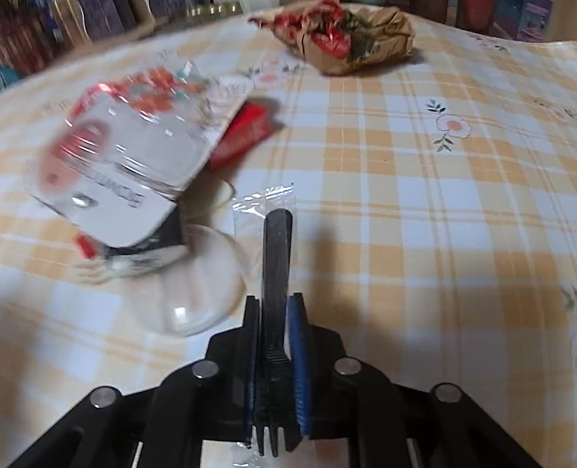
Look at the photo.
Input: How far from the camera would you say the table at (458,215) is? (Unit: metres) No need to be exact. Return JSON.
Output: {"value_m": 0.18}
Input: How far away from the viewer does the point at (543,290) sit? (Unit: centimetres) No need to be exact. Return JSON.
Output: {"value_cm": 14}
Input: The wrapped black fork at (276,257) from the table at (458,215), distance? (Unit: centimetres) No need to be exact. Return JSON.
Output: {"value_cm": 12}
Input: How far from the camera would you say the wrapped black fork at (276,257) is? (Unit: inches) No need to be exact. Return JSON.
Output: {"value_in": 5}
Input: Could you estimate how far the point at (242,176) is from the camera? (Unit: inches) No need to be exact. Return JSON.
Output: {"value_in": 8}
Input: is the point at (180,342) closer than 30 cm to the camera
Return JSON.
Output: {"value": true}
